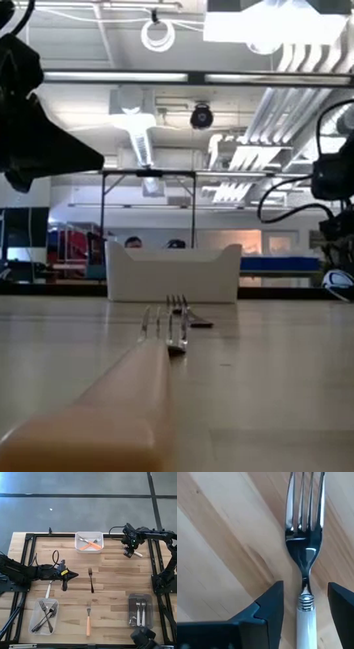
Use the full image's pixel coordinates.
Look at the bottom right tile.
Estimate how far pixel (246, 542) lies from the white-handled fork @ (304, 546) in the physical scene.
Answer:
38 millimeters.
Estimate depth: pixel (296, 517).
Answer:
100 millimeters.
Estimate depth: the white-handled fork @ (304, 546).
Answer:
101 millimeters.
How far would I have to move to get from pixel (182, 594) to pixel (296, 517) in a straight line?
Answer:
93 millimeters.
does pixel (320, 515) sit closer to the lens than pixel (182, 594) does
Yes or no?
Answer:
Yes.
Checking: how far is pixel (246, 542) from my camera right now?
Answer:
107 millimeters.
